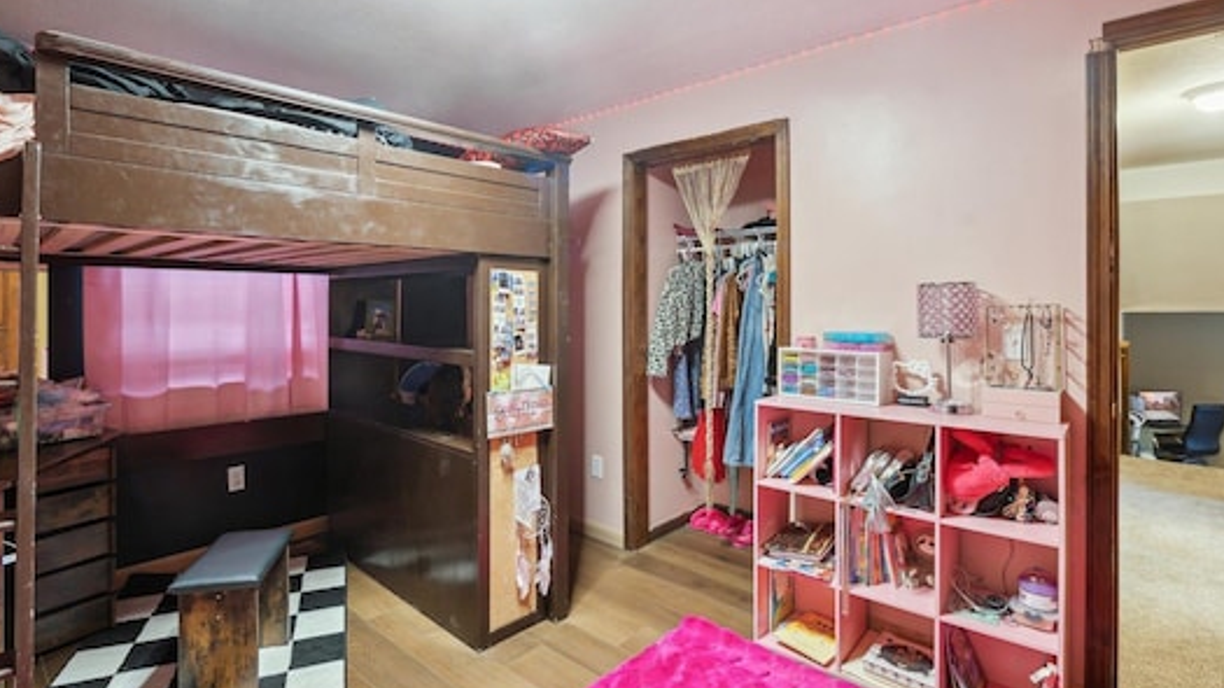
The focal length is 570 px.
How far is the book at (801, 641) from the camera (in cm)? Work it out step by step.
Endpoints: (774, 639), (836, 639)
Actual size ≈ 24.8 cm
Apparent size = 836 − 774 = 62 px
Depth = focal length × actual size ÷ apparent size = 570 × 24.8 ÷ 62 = 228.0 cm
